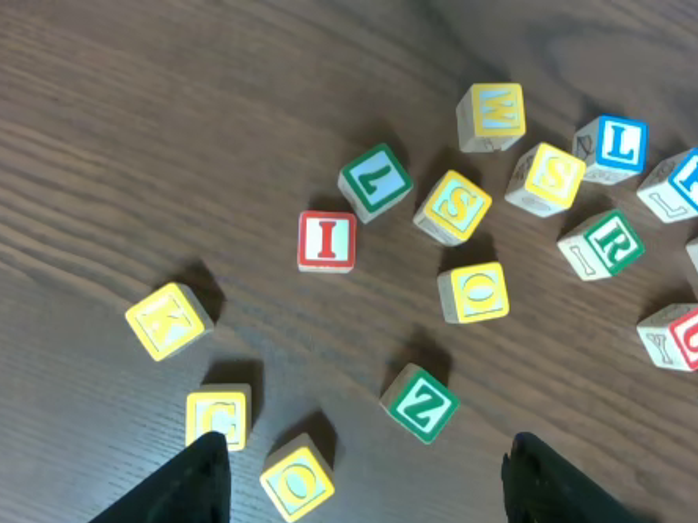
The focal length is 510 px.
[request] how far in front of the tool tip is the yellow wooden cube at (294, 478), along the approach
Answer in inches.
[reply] Around 4.8 in to go.
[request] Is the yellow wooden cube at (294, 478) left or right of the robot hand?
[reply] For the yellow wooden cube at (294, 478), it's left.
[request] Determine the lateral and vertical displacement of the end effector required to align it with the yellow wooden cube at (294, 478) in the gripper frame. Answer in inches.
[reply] Move 1.4 in to the left and 5.3 in down.
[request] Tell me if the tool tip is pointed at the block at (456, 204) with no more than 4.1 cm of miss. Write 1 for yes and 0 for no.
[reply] 0
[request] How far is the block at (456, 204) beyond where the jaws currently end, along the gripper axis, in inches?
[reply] Approx. 7.9 in.
